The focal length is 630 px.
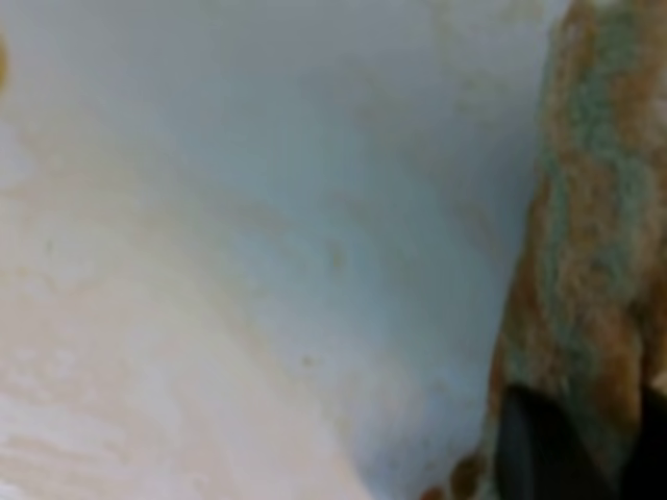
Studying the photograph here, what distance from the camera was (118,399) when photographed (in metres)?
0.156

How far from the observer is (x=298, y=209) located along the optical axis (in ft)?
0.486

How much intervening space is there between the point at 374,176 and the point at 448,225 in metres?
0.020

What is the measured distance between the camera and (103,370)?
0.510 feet

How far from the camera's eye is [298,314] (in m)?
0.150

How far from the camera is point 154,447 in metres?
0.156

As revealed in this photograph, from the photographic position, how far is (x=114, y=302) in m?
0.154

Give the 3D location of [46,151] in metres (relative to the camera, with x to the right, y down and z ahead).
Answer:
(-0.066, -0.028, 0.152)

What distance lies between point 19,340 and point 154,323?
0.035 meters

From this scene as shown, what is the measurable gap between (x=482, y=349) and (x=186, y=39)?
99 millimetres

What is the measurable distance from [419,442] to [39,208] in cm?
10.7

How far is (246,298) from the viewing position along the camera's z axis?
0.496 ft

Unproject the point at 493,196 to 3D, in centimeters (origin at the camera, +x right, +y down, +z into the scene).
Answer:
(3.9, -1.6, 14.4)

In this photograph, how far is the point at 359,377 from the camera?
0.493ft

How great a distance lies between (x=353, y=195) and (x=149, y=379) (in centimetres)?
6.6

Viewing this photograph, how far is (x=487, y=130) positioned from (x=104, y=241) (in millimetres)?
93

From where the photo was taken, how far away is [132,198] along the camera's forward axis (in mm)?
151

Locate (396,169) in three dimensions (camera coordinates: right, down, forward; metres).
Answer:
(0.017, -0.023, 0.145)
